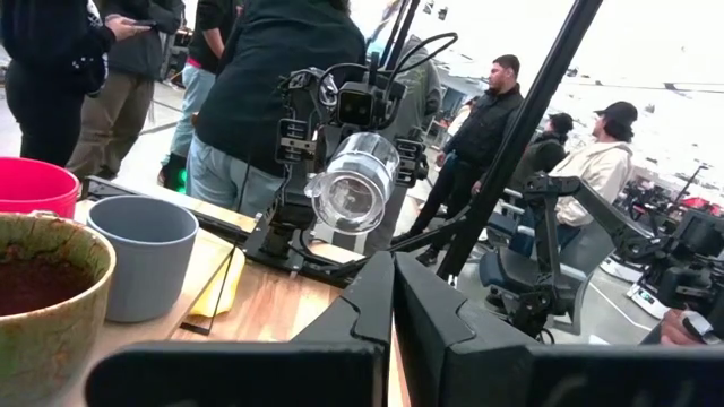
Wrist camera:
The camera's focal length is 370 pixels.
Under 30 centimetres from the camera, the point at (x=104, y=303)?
yep

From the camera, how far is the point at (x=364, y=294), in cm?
approximately 7.6 centimetres

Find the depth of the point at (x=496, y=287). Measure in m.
approximately 2.214 metres

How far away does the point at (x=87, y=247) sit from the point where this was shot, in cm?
approximately 24.1 centimetres

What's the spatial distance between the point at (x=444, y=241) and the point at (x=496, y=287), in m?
approximately 1.625 metres

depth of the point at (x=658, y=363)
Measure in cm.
approximately 3.5 centimetres

